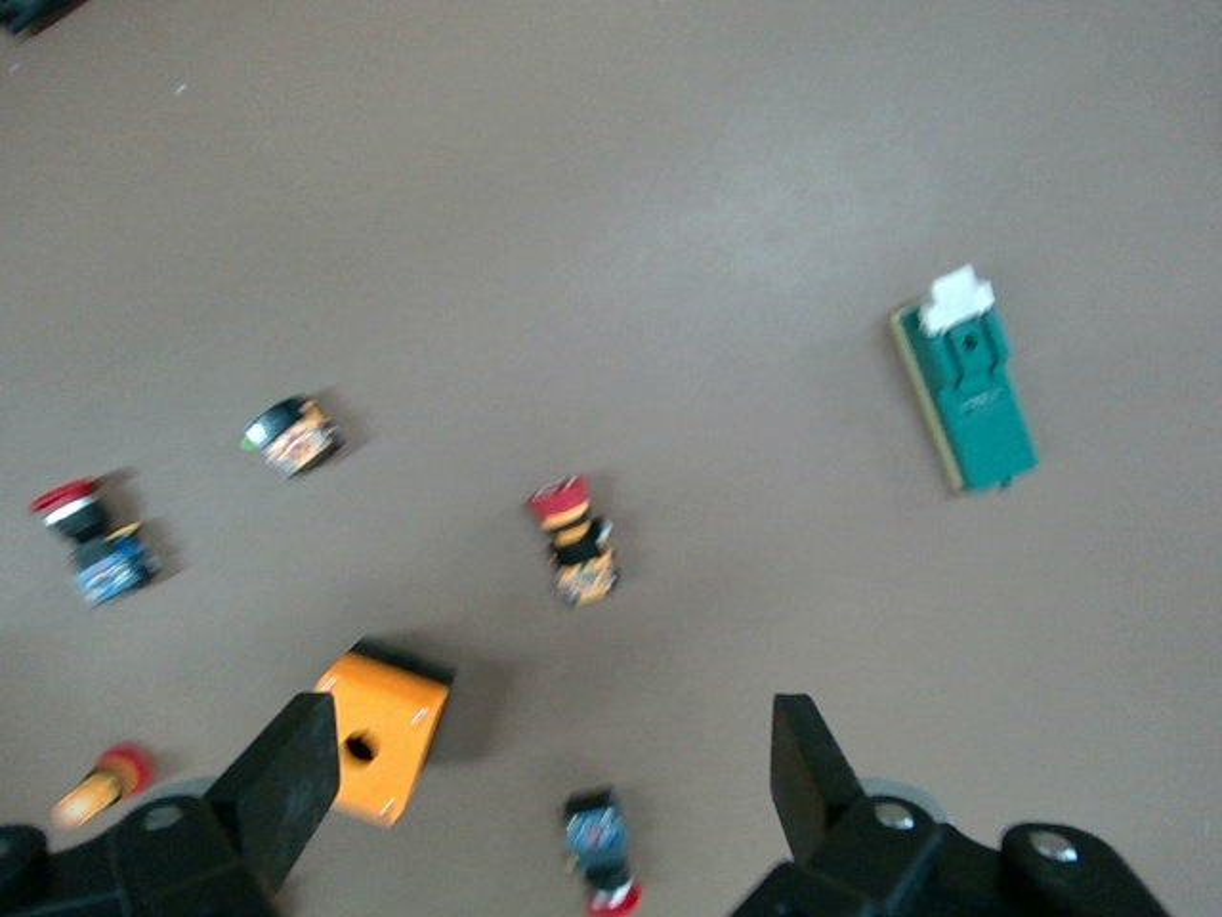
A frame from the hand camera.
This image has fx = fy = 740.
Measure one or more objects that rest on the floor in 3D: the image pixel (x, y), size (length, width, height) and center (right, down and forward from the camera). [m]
1. small toy figure: [951, 341], [0.128, 0.050, 0.053], [0.211, -0.044, 0.440] m
2. small toy figure: [293, 436], [0.059, 0.044, 0.028], [-0.205, -0.010, 0.473] m
3. small toy figure: [111, 564], [0.079, 0.043, 0.030], [-0.334, 0.052, 0.485] m

